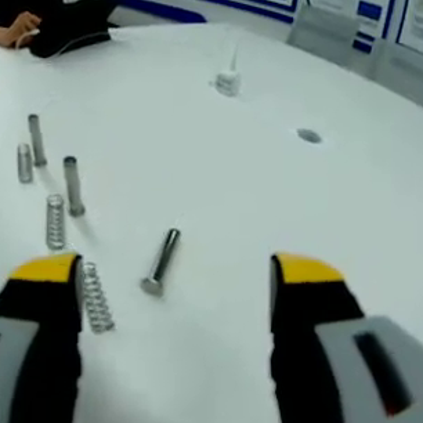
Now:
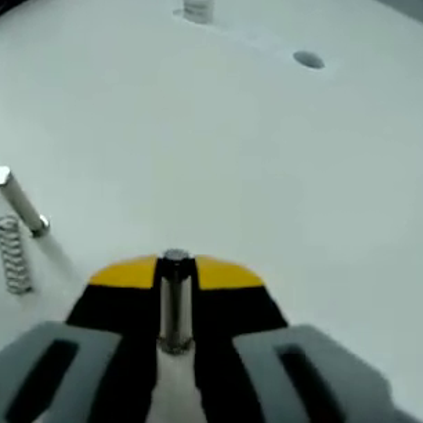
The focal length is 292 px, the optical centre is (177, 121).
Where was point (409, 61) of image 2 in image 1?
[406, 145]
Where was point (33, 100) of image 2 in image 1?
[87, 126]
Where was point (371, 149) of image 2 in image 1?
[344, 207]
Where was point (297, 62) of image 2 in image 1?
[299, 137]
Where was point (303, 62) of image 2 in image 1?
[304, 137]
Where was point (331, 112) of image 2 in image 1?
[317, 176]
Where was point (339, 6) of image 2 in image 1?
[354, 94]
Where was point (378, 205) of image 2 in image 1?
[340, 246]
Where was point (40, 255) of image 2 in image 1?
[75, 227]
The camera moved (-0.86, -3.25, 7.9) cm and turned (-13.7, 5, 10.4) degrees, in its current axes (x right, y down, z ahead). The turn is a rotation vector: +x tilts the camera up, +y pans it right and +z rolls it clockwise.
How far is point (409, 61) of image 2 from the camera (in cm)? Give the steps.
Match in image 1: (406, 145)
Lens distortion: too large to triangulate
Depth by eye ≈ 37.0 cm
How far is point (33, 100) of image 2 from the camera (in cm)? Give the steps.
Match in image 1: (87, 126)
Lens distortion: too large to triangulate
Depth by eye ≈ 26.5 cm
